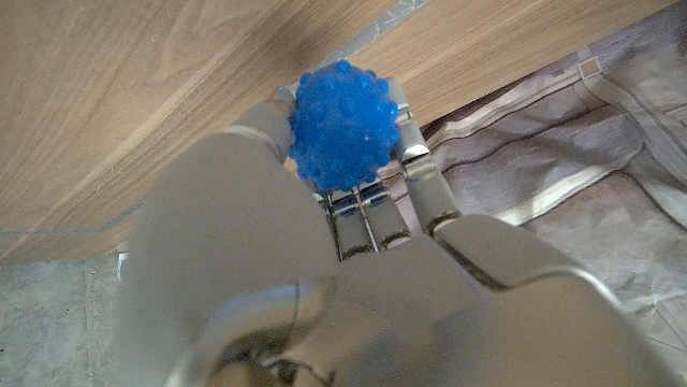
camera to the spot at pixel (x=71, y=303) distance pls
Options: 58 cm | 112 cm | 30 cm
58 cm

camera to the spot at pixel (x=519, y=197) distance pls
Options: 39 cm | 72 cm
39 cm

camera to the spot at pixel (x=392, y=16) distance pls
Options: 21 cm | 12 cm | 39 cm | 6 cm
21 cm

camera to the spot at pixel (x=553, y=181) distance pls
Options: 18 cm | 70 cm | 36 cm
36 cm

camera to the spot at pixel (x=527, y=117) distance pls
Options: 25 cm | 39 cm
39 cm

camera to the spot at pixel (x=503, y=26) distance pls
Options: 50 cm | 27 cm | 14 cm
27 cm

Determine the distance from the spot at pixel (x=527, y=117) to the spot at pixel (x=392, y=16).
Options: 18 cm | 32 cm
32 cm

